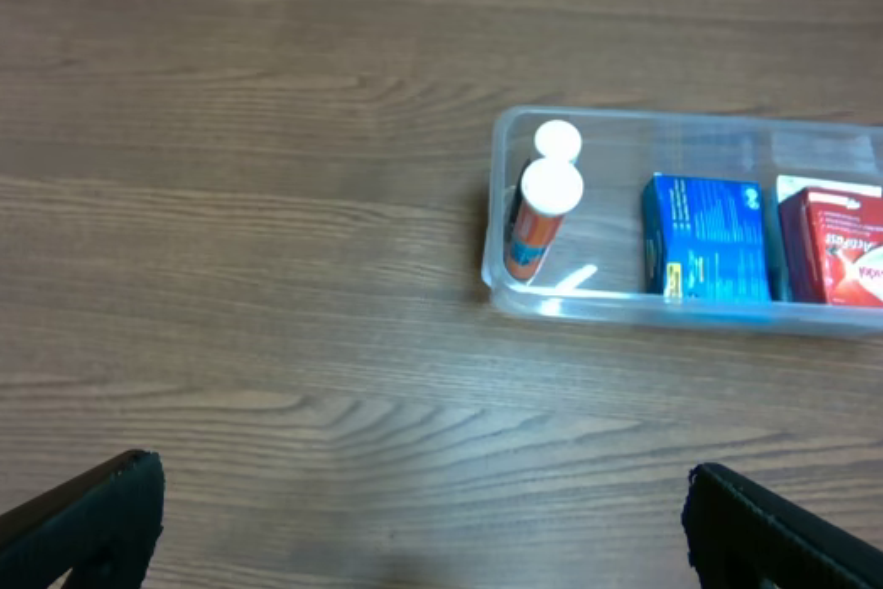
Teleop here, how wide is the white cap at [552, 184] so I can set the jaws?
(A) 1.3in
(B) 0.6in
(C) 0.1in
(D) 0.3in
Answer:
(A)
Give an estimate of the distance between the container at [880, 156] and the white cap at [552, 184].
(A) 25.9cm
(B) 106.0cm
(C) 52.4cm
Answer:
(A)
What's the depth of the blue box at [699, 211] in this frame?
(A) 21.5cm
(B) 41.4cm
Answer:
(B)
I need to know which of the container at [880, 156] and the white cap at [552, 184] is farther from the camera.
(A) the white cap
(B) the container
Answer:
(B)
